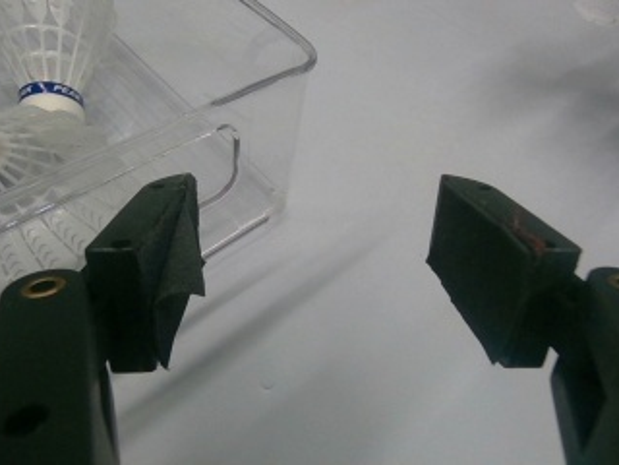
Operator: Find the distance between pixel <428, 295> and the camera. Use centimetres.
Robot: 18.5 cm.
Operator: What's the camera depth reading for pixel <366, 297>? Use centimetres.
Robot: 18.0 cm.
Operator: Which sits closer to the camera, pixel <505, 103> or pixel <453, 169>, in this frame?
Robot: Pixel <453, 169>.
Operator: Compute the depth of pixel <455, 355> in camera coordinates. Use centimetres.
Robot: 17.1 cm.
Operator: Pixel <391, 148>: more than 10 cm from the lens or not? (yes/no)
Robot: Yes.
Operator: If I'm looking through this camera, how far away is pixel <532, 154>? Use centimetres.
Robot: 25.5 cm.
